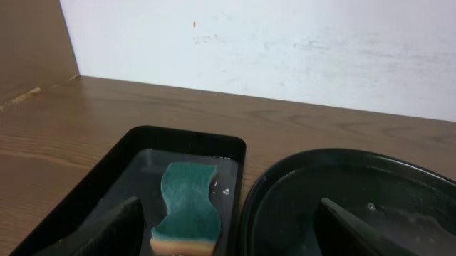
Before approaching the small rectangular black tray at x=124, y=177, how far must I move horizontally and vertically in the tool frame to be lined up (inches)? 6.0 inches left and 5.5 inches down
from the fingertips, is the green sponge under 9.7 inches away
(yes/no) yes
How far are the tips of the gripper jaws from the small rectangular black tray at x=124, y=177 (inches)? roughly 11.3 inches
